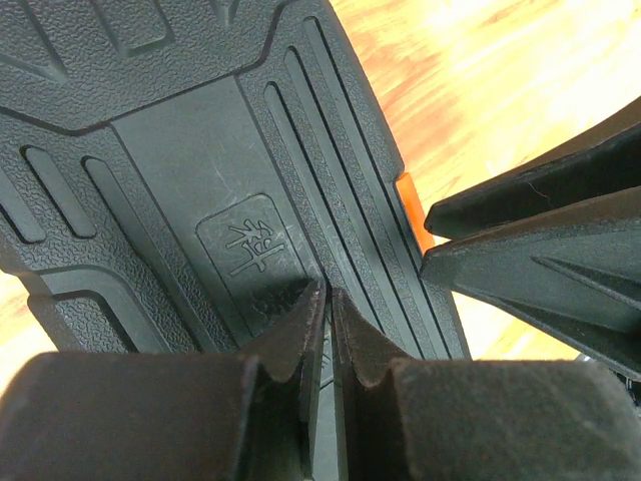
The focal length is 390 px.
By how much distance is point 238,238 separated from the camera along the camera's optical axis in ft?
0.43

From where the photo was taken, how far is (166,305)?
12.4 cm

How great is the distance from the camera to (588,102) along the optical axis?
28.8 centimetres

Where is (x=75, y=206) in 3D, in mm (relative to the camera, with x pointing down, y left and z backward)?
(-11, 72, -111)

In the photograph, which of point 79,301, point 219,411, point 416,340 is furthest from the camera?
point 416,340

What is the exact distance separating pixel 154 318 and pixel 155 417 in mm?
101

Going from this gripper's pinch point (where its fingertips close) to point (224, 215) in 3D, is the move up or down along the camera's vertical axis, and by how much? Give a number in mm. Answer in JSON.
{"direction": "up", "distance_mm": 28}

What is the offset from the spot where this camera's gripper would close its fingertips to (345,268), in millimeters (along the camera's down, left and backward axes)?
(-9, -8, -2)

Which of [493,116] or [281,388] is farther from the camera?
[493,116]

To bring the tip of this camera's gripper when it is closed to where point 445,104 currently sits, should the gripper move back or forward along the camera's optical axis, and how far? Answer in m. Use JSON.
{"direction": "forward", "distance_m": 0.089}

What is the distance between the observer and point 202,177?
12.5cm

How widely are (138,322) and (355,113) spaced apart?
0.10 m

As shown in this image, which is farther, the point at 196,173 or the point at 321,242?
the point at 321,242

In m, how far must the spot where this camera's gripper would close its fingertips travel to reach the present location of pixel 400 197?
0.05

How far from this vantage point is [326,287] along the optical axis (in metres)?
0.15

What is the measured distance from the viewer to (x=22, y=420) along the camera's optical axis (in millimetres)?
30

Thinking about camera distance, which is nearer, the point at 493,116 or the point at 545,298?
the point at 545,298

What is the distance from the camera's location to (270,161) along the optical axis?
0.14m

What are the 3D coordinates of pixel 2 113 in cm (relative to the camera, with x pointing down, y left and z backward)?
(-3.4, 8.5, -10.2)

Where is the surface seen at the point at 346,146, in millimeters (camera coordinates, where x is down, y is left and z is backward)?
(-36, -7, -147)

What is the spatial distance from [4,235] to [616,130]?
185 mm

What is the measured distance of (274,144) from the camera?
5.31 inches

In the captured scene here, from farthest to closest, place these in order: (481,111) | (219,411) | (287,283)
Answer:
(481,111) > (287,283) > (219,411)

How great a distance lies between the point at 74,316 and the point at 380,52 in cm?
19.6

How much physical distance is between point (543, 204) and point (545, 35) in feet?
0.64

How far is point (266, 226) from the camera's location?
0.14 metres

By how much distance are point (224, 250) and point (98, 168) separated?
44 millimetres
